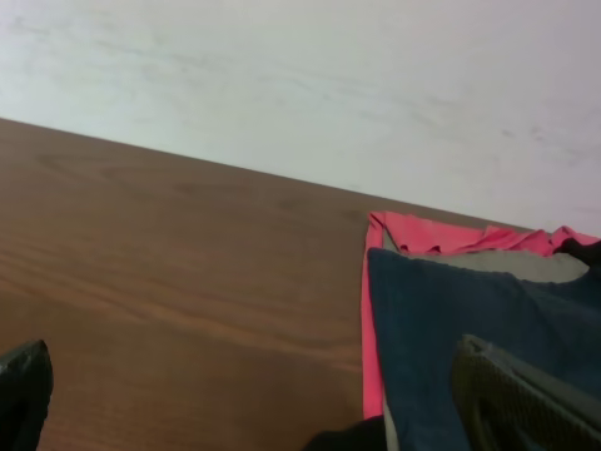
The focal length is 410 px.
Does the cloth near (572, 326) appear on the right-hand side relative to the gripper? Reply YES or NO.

YES

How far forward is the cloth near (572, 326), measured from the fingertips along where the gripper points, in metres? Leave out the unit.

0.227

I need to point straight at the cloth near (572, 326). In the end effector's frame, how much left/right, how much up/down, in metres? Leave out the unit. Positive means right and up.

0.296, -0.167

